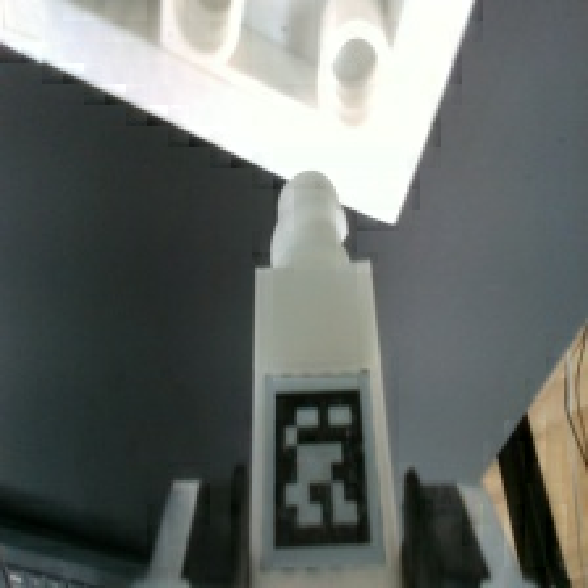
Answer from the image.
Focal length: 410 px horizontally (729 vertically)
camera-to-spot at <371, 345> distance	7.9 centimetres
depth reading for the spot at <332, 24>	18.0 centimetres
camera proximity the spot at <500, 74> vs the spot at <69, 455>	The spot at <500, 74>
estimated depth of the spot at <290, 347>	8.0 centimetres
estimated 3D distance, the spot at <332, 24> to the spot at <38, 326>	23.9 centimetres
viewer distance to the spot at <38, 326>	29.1 centimetres
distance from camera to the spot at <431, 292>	26.6 centimetres
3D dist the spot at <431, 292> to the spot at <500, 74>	8.6 centimetres
